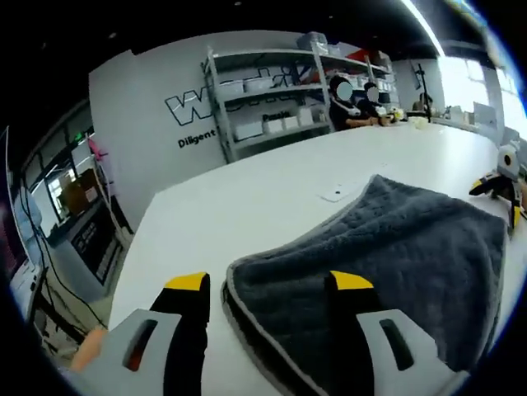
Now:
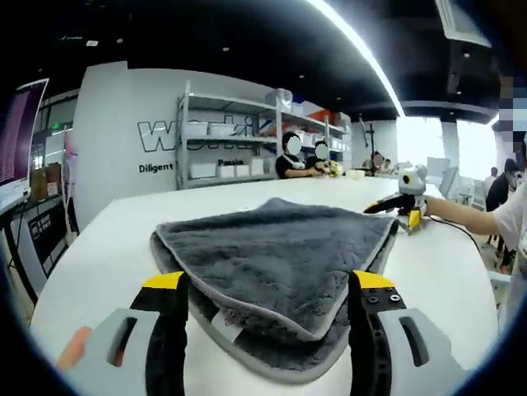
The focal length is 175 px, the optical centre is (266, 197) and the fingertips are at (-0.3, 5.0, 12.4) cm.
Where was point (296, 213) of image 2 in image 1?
[424, 216]
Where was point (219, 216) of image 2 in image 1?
[325, 242]
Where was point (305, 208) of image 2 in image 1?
[424, 203]
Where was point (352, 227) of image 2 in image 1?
[481, 236]
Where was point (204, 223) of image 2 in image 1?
[307, 262]
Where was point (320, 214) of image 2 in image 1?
[444, 211]
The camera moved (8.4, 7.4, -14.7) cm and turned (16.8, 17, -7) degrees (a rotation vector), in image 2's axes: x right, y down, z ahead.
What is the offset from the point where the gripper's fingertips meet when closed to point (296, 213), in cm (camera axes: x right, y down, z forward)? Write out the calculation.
Match in image 1: (424, 216)
Lens distortion: too large to triangulate
Estimated depth ≈ 34.3 cm
Right of the camera = (x − centre x) × depth ÷ focal length = (296 − 266) × 34.3 ÷ 175 = 5.9 cm
Down from the camera = (y − centre y) × depth ÷ focal length = (213 − 197) × 34.3 ÷ 175 = 3.1 cm
From the fingertips = (right, down, depth) − fingertips = (5.9, 3.1, 34.3) − (-0.3, 5.0, 12.4) = (6.2, -1.9, 21.9) cm
Is that point where the fingertips would close? no
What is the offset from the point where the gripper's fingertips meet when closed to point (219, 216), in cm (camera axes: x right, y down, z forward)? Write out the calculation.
Match in image 1: (325, 242)
Lens distortion: small
Without the rotation = (325, 242) rotated by (-16.8, -17, 7) degrees = (265, 304)
Shift in y = 304 − 216 = 88 px
Pixels from centre = 304 − 197 = 107 px
Depth = (focal length × move down − pixels from centre × move ahead) ÷ shift = (175 × 7.4 − 107 × (-14.7)) ÷ 88 = (1295 − (-1572.9)) ÷ 88 = 2867.9 ÷ 88 = 32.6 cm
Right of the camera ≈ -9.0 cm
Down from the camera ≈ 3.6 cm
From the fingertips = (right, down, depth) − fingertips = (-9.0, 3.6, 32.6) − (-0.3, 5.0, 12.4) = (-8.7, -1.4, 20.2) cm
Is that point where the fingertips would close? no
